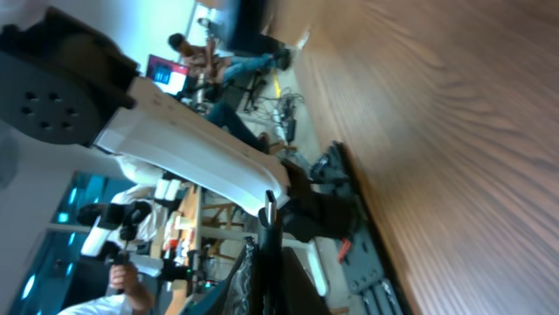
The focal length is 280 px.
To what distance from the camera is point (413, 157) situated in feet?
1.247

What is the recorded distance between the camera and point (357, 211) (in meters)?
0.417

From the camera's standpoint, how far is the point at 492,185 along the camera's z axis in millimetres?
286

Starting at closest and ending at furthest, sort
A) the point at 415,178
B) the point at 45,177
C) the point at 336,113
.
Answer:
the point at 415,178
the point at 336,113
the point at 45,177

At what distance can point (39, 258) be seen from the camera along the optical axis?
405.5cm

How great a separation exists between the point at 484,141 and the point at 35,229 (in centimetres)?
558.0

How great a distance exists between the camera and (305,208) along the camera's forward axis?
0.350 m

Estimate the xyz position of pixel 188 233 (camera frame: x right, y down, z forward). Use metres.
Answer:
(-0.569, 0.494, 1.817)

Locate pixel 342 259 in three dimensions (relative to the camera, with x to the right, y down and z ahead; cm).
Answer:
(9.8, 15.3, 42.0)

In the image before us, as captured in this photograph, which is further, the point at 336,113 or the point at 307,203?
the point at 336,113

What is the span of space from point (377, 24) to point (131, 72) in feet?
1.468

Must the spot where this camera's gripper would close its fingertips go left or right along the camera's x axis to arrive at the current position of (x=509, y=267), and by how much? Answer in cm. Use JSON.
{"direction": "right", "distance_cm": 21.4}

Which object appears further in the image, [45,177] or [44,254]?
[45,177]

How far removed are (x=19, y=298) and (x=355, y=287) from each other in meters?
5.283

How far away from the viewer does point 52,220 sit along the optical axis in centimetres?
429.7

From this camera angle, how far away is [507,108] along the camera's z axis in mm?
291

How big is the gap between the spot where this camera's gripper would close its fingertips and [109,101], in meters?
0.195

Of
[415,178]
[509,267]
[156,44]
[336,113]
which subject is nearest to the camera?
[509,267]

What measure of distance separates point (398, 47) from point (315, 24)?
36.8cm

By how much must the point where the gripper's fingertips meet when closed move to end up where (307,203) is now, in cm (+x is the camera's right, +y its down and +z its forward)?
(3.8, 2.4, 25.7)

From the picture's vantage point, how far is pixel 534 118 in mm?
268

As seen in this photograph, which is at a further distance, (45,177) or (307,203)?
(45,177)

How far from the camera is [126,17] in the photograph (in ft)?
10.434

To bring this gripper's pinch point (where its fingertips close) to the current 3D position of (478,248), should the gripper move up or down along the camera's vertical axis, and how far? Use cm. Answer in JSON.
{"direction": "down", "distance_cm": 5.9}

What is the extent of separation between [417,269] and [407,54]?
1.021 ft

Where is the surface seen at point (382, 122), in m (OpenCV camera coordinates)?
(0.167, -0.054, 0.449)

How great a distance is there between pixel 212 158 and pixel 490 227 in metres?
0.286
